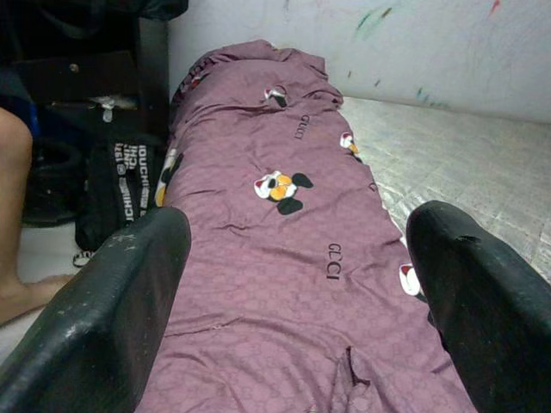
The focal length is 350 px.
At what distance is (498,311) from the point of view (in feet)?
0.205

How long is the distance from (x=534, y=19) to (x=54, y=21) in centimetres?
152.9

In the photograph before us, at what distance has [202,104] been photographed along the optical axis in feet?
3.175

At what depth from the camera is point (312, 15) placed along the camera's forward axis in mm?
1189

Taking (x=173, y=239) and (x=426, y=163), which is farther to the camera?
(x=426, y=163)

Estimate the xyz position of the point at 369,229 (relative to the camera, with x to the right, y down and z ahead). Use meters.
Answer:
(0.176, 0.044, 0.672)

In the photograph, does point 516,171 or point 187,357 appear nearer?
point 187,357

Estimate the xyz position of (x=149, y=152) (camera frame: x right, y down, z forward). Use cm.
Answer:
(-37.1, -15.5, 100.7)

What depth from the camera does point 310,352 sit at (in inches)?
17.99

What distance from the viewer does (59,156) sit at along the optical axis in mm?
1038

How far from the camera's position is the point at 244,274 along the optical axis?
0.548m

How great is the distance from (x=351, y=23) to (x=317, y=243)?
94.1 cm

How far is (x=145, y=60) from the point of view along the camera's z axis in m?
0.923

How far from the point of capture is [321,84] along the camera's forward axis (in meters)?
1.166

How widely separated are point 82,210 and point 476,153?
123.1cm

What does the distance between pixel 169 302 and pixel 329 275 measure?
1.656ft

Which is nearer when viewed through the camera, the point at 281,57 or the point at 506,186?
the point at 506,186
